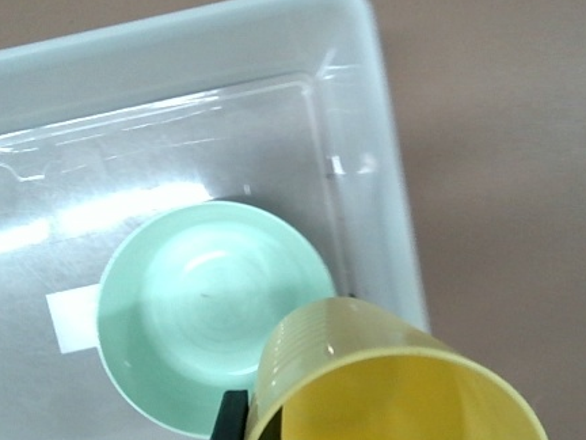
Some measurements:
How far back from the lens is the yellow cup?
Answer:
roughly 7.3 in
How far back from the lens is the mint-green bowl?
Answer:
roughly 12.0 in
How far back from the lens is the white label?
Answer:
roughly 11.9 in
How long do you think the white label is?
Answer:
roughly 1.4 in
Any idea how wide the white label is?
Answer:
roughly 1.0 in
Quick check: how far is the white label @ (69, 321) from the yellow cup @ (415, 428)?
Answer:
roughly 8.2 in
